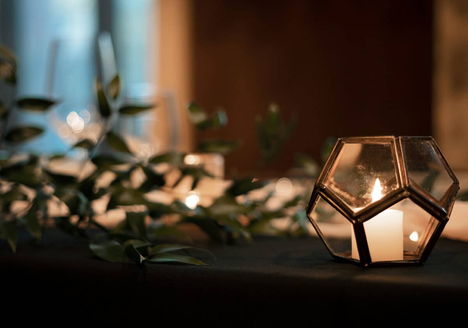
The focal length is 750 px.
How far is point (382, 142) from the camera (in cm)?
61.7
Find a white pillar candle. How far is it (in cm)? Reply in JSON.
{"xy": [382, 232], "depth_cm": 62.9}
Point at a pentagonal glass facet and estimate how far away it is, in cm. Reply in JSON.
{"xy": [362, 173], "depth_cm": 62.5}
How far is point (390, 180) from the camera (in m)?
0.616
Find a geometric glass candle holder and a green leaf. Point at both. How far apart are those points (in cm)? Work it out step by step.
Geometric glass candle holder: pixel (383, 199), depth ≈ 61.0 cm
Green leaf: pixel (174, 248), depth ≈ 65.5 cm
Offset across the image ≈ 17.9 cm
Depth offset = 65.5 − 61.0 = 4.5 cm
Straight-line distance = √(offset across the image² + depth offset²) = √(17.9² + 4.5²) = 18.5 cm
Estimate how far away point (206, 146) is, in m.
0.867
